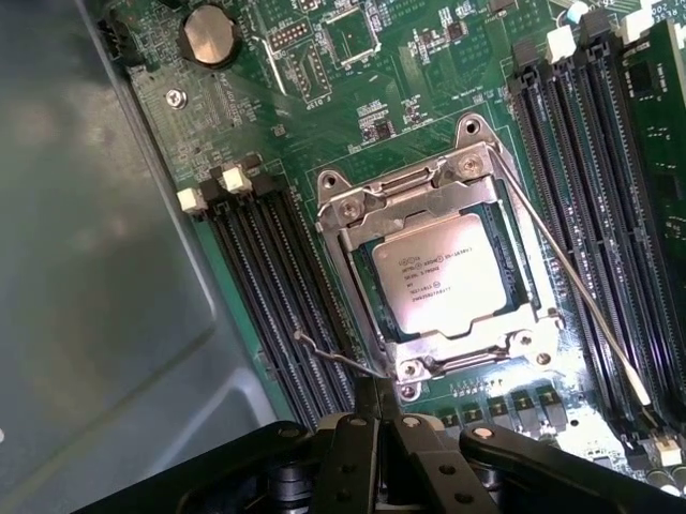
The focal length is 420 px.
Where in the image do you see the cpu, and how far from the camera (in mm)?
(440, 274), 159 mm

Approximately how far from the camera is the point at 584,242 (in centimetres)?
15.3

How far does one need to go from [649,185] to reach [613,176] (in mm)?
11

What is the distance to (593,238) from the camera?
14.9 cm

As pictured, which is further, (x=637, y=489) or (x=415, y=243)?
(x=415, y=243)

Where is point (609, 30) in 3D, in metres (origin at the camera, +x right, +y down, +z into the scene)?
(0.078, -0.067, 0.121)

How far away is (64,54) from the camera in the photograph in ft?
0.472

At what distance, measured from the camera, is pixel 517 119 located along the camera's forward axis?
14.8 centimetres

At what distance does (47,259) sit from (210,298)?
0.239ft

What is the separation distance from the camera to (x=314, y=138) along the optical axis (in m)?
0.163

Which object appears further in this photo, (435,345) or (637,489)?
(435,345)

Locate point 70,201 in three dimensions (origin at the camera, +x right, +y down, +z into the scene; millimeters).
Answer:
(-83, -18, 127)

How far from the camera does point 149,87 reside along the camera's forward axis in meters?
0.169

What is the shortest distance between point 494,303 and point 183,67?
0.497 ft

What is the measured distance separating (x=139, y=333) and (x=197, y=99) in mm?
94

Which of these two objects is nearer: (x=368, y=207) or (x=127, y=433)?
(x=127, y=433)

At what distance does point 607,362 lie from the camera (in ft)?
0.530

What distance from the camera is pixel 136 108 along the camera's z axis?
0.560 feet
